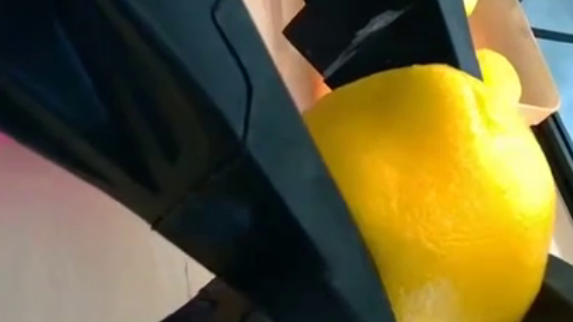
Prompt: Compute the norm of the vector from the lemon at (517, 247) to point (436, 132). Report lengths in centimeters. Return JSON.
Response: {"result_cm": 2.2}

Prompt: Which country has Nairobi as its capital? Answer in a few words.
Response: Kenya

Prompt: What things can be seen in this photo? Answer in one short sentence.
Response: There are black gripper fingers, a big yellow lemon, more yellow fruit behind it, and a pale peach-coloured container at the upper right.

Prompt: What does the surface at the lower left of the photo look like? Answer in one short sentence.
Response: It is a pale, light beige surface.

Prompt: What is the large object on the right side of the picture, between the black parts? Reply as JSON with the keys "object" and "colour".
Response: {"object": "lemon", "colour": "yellow"}

Prompt: Okay, point (58, 182) versus the lemon at (517, 247): which one's closer to the camera? Return JSON.
Response: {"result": "lemon at (517, 247)"}

